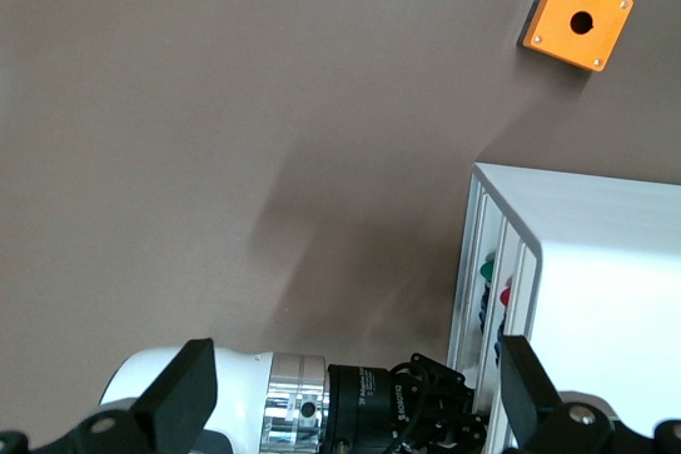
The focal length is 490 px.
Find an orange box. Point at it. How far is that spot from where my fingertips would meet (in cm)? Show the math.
Where the fingertips would meet: at (357, 345), depth ≈ 16.4 cm
Orange box: at (577, 18), depth ≈ 46.4 cm
Forward = object depth - fingertip depth = 46.4 - 16.4 = 30.0 cm
Right of the fingertips ≈ 19.2 cm
Down from the fingertips ≈ -20.6 cm
Straight-line distance = √(forward² + right² + down²) = √(30.0² + 19.2² + (-20.6)²) = 41.1 cm
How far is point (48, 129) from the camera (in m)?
0.564
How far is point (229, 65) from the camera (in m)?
0.541
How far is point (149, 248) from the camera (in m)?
0.596
